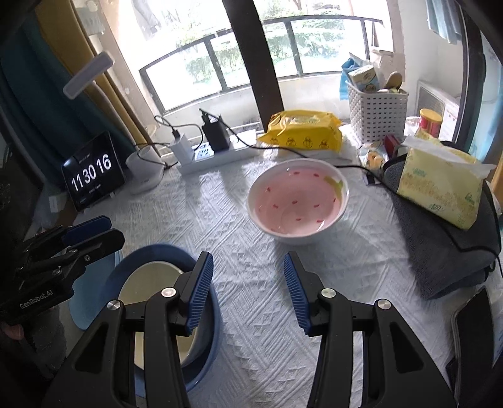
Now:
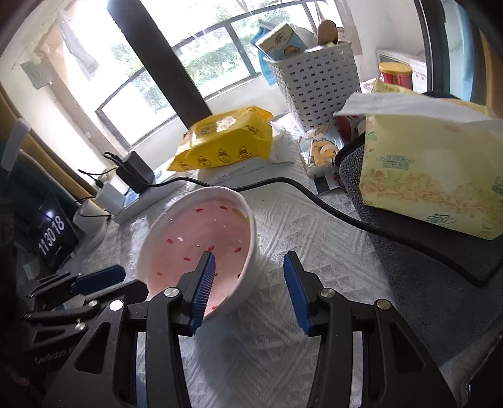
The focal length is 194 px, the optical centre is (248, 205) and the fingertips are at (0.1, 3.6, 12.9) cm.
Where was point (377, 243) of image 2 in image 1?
[401, 217]
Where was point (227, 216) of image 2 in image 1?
[317, 181]
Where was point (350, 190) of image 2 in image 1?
[389, 184]
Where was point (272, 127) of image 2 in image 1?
[341, 132]
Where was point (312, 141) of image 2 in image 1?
[368, 150]
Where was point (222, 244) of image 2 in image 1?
[305, 200]
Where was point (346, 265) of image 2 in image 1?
[382, 227]
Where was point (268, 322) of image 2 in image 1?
[336, 253]
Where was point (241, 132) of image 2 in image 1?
[326, 130]
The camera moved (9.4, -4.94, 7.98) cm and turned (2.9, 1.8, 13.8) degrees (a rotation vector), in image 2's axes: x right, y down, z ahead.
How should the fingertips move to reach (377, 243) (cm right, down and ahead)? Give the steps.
Same point in image 1: (401, 217)
Lens distortion: too large to triangulate
Depth by eye ≈ 11.7 cm
Right of the camera ≈ 9.4 cm
Down from the camera ≈ 2.8 cm
Offset = (right, down, depth) - fingertips = (9.4, 2.8, 11.7) - (0.1, 3.6, 12.9) = (9.3, -0.8, -1.2) cm
Between the fingers? no
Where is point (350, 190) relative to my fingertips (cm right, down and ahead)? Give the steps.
Same point in image 1: (389, 184)
Lens distortion: too large to triangulate
Depth by eye ≈ 14.7 cm
Right of the camera ≈ 8.5 cm
Down from the camera ≈ -1.3 cm
Offset = (right, down, depth) - fingertips = (8.5, -1.3, 14.7) - (0.1, 3.6, 12.9) = (8.4, -4.9, 1.8) cm
Between the fingers? no
